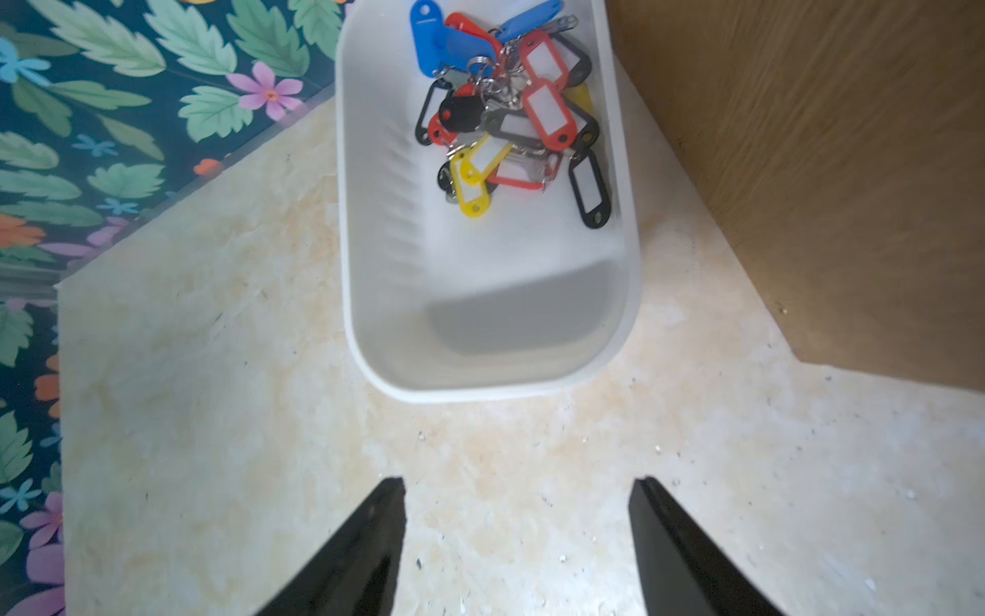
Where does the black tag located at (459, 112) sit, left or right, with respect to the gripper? left
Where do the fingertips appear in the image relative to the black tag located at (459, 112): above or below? below
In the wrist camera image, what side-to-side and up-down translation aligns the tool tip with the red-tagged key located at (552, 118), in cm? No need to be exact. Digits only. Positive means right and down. (+3, -9)
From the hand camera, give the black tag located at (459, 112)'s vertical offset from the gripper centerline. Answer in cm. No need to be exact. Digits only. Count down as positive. -9
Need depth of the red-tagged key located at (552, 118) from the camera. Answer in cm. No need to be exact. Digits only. 21
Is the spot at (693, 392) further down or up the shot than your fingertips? up
